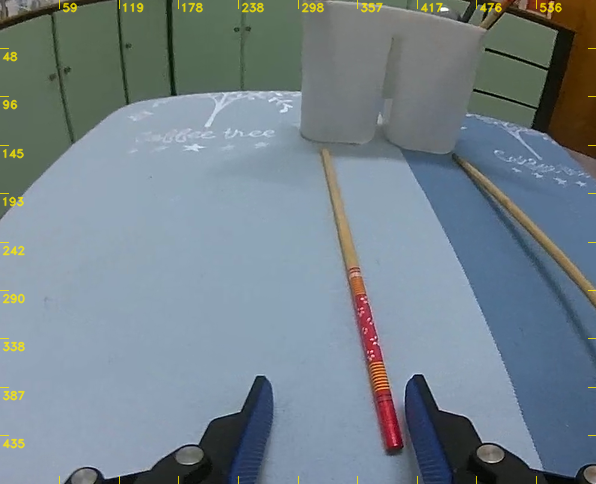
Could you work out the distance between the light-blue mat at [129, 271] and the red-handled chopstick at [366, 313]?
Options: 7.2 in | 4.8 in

4.8 in

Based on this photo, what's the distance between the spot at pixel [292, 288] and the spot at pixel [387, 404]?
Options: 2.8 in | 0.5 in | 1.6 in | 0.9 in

2.8 in

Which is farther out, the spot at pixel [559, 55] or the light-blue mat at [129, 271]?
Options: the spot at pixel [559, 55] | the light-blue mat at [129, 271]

the spot at pixel [559, 55]

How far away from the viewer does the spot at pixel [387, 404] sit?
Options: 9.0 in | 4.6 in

4.6 in

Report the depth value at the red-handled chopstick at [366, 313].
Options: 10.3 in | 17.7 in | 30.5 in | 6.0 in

6.0 in

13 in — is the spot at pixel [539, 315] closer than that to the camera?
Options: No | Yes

Yes

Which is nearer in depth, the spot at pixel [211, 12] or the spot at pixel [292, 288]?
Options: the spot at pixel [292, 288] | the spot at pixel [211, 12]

the spot at pixel [292, 288]

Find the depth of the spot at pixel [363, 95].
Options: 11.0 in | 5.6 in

11.0 in

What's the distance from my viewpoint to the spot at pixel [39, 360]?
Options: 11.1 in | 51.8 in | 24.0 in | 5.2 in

5.2 in

